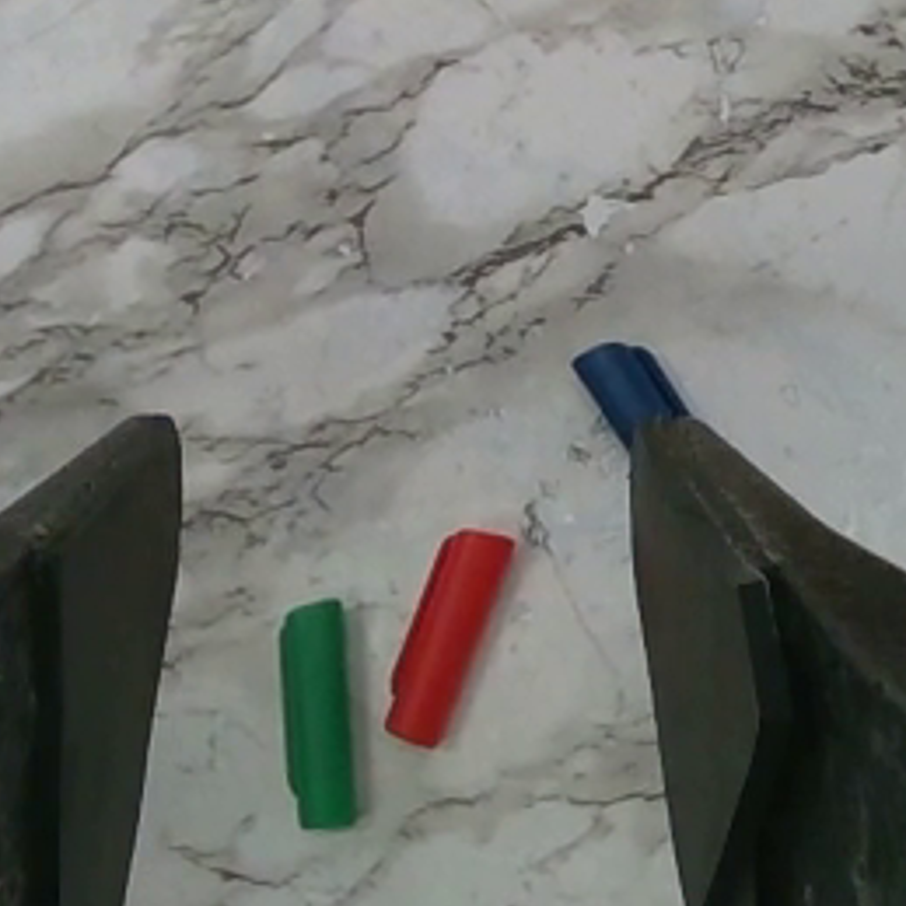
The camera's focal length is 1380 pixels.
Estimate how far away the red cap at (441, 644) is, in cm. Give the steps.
True size ≈ 4.1 cm
Edge pixels: (405, 741), (484, 531)
Size in the image = √((484 - 405)² + (741 - 531)²) = 224 px
Depth = focal length × true size / size in the image = 1380 × 4.1 / 224 = 25.3 cm
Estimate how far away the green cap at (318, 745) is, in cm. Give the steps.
True size ≈ 4.0 cm
Edge pixels: (311, 607), (323, 828)
Size in the image = √((323 - 311)² + (828 - 607)²) = 221 px
Depth = focal length × true size / size in the image = 1380 × 4.0 / 221 = 25.0 cm
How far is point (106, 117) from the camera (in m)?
0.330
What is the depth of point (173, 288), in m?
0.310
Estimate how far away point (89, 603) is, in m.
0.110
